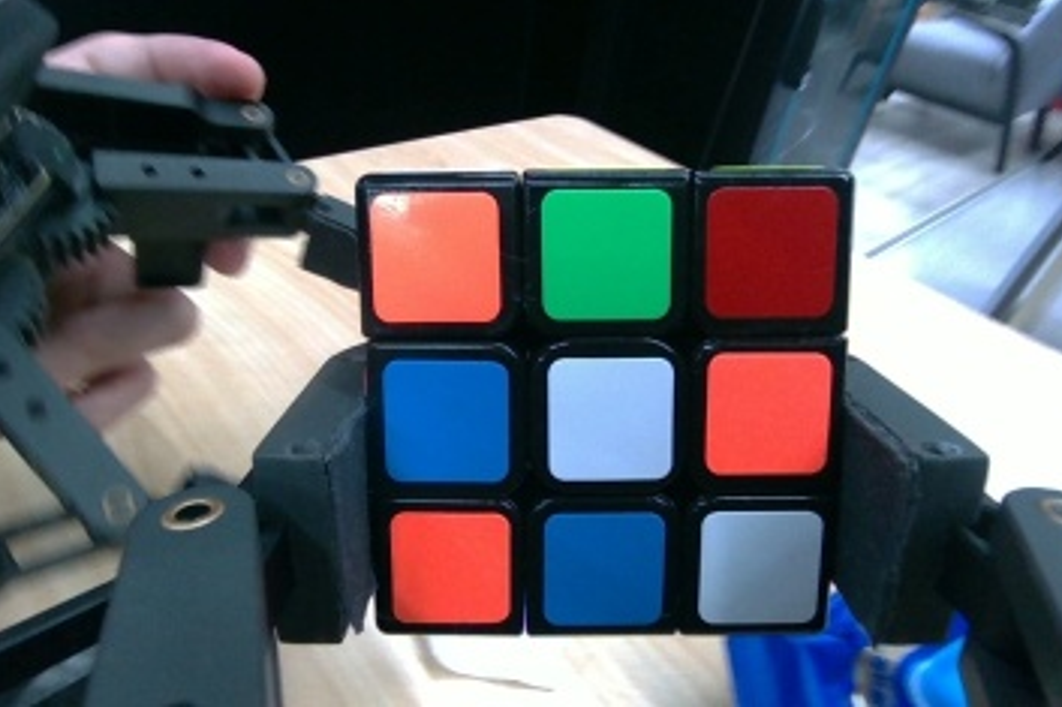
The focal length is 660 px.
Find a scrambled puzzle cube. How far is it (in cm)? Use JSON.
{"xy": [603, 308], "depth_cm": 7.8}
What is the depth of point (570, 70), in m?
1.445
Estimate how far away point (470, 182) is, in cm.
7.5
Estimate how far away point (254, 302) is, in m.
0.357
